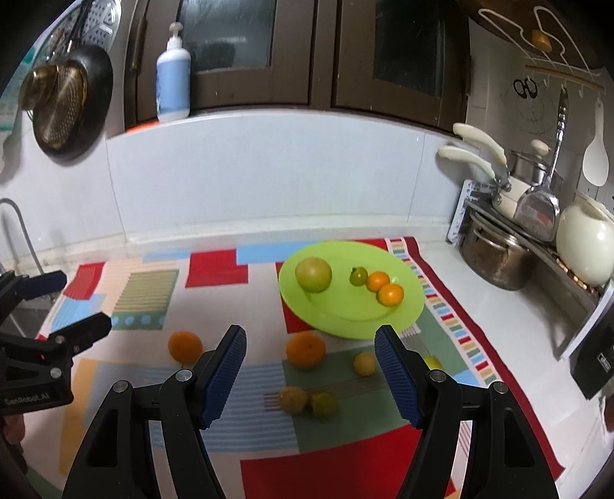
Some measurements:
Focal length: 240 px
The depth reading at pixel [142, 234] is 36.7cm.
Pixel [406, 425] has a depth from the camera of 18.5cm.
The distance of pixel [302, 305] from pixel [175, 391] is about 24.7cm.
